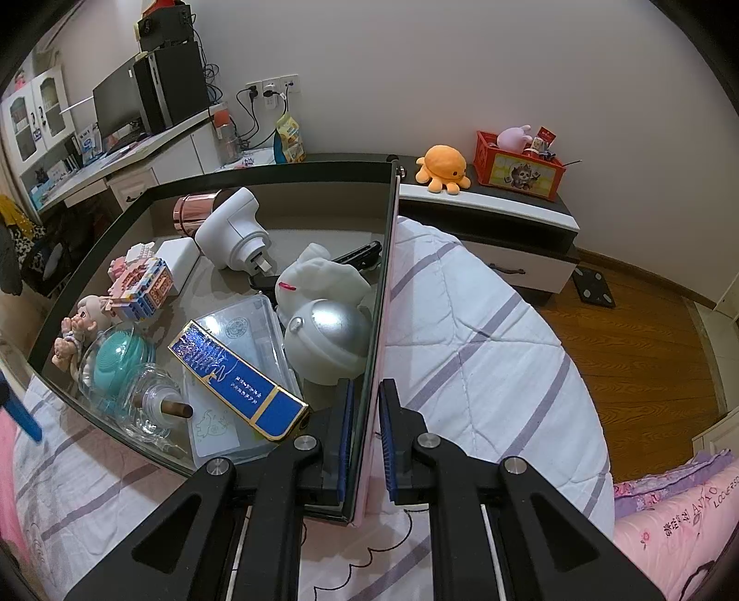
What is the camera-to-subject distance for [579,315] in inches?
40.38

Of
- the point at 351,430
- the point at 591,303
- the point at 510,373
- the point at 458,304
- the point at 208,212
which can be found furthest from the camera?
the point at 591,303

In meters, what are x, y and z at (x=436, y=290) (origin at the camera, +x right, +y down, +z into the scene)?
(0.050, -0.019, 0.191)

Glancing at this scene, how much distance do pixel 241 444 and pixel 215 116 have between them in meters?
1.305

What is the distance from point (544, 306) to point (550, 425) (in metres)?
1.154

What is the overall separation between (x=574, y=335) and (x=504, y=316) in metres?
1.124

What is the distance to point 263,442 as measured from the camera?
10.5 centimetres

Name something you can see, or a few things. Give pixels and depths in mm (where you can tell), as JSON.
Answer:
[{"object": "block house", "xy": [143, 282], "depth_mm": 149}, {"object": "clear plastic case", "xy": [245, 333]}, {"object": "doll", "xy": [74, 328]}, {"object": "storage box", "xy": [386, 287], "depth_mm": 129}, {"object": "teal ball", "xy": [120, 356], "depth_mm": 135}, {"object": "low cabinet", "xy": [499, 217], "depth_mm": 830}]

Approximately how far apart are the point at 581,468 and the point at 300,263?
198 mm

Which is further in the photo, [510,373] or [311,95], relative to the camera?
[311,95]

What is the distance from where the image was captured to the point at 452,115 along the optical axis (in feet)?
2.866

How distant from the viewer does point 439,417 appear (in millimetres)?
141

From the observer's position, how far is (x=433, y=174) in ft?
2.778

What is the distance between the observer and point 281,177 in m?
0.220

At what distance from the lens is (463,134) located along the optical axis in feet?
3.038

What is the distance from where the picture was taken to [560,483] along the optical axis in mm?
108

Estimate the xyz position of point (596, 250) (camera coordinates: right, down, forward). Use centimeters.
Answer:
(131.3, -37.5, 117.5)

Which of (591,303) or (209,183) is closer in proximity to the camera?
(209,183)
